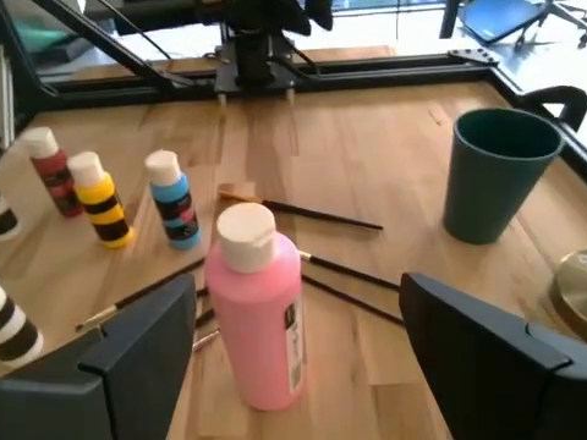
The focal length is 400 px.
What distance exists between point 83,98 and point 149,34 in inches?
13.06

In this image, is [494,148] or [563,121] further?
[563,121]

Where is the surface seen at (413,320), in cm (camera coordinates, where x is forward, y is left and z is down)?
(9.9, -2.9, 2.5)

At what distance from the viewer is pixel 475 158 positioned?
32.3 centimetres

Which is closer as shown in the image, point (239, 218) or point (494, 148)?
point (239, 218)

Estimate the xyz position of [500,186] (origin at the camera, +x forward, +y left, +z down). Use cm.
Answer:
(32.8, -16.6, -2.7)

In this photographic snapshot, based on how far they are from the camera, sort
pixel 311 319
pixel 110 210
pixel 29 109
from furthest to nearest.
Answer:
pixel 29 109 → pixel 110 210 → pixel 311 319

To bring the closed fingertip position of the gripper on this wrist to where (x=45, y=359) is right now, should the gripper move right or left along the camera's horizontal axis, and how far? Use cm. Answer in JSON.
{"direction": "left", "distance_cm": 4.2}

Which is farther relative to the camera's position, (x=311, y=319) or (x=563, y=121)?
(x=563, y=121)

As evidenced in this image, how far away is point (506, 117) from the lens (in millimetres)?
362

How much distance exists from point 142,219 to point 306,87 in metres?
0.342

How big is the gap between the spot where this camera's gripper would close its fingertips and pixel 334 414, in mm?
205

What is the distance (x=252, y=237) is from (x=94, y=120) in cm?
53.1

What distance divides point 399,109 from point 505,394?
0.558 meters

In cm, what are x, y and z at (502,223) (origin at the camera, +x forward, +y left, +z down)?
(36.5, -18.6, 0.3)

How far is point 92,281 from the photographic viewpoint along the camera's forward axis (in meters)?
0.363

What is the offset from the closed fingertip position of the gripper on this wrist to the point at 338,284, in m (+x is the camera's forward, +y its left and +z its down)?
(0.248, -0.036, 0.039)

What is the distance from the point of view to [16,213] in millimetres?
437

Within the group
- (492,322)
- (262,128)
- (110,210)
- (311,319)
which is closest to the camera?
(492,322)

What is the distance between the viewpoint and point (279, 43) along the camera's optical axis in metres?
0.621

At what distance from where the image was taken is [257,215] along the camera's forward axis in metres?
0.185

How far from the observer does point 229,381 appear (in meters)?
0.294

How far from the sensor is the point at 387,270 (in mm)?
367

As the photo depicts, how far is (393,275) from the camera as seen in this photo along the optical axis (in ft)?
1.193

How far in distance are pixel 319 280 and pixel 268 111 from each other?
12.66 inches

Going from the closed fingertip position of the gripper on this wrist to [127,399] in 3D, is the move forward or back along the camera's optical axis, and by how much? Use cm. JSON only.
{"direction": "back", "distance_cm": 4.8}
